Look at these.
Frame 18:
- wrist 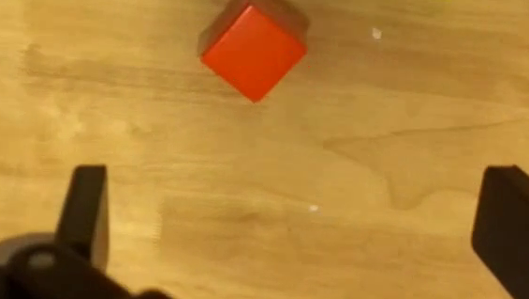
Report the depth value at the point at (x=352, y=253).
The depth is 405 millimetres.
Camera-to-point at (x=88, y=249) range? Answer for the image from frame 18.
The depth is 121 millimetres.
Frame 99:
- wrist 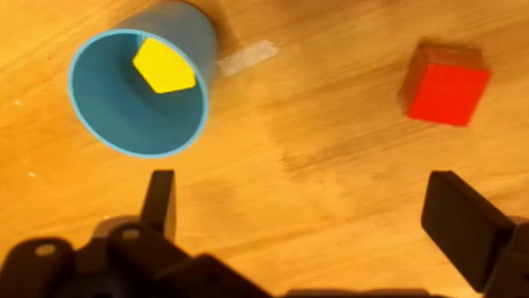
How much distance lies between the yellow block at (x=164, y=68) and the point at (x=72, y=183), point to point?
My estimate is 168 millimetres.
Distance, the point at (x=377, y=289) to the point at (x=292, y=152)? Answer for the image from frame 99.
I get 161 millimetres.
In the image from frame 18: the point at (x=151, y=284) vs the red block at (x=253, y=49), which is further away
The point at (x=151, y=284) lies farther out.
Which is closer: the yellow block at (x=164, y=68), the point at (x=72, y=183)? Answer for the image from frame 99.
The yellow block at (x=164, y=68) is in front.
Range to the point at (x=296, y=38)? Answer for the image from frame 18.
It's roughly 316 millimetres from the lens.
